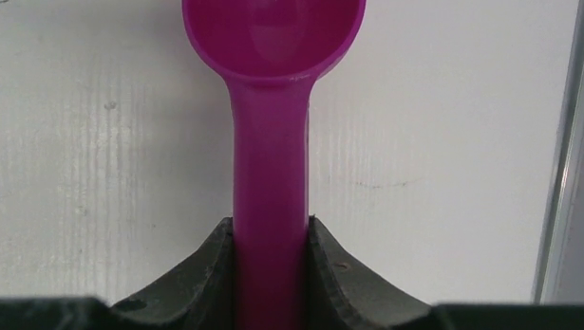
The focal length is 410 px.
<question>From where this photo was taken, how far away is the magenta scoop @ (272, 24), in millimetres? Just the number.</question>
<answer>135</answer>
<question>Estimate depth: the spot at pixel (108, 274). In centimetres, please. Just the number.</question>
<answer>19.0</answer>
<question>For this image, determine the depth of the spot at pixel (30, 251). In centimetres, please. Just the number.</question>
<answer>17.9</answer>
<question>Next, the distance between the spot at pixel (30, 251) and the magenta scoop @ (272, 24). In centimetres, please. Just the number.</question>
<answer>14.8</answer>
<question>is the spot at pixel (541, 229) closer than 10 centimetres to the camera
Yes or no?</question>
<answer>no</answer>
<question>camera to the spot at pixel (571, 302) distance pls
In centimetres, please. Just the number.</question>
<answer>27.7</answer>
